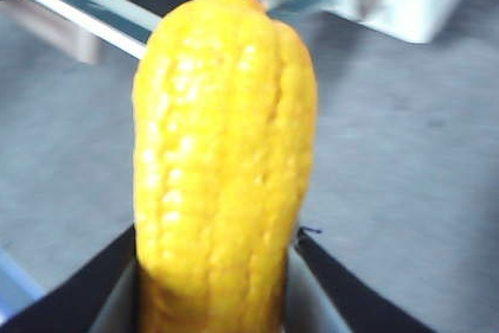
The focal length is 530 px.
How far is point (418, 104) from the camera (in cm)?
36.9
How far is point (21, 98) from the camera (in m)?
0.472
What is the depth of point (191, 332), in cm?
10.3
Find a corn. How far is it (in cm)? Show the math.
Pixel: (223, 206)
Edges: (133, 201), (300, 207)
Size in pixels = √((300 - 133)² + (207 - 201)²) = 167 px
Physical size ≈ 3.3 cm
Depth = focal length × physical size / size in pixels = 530 × 3.3 / 167 = 10.5 cm
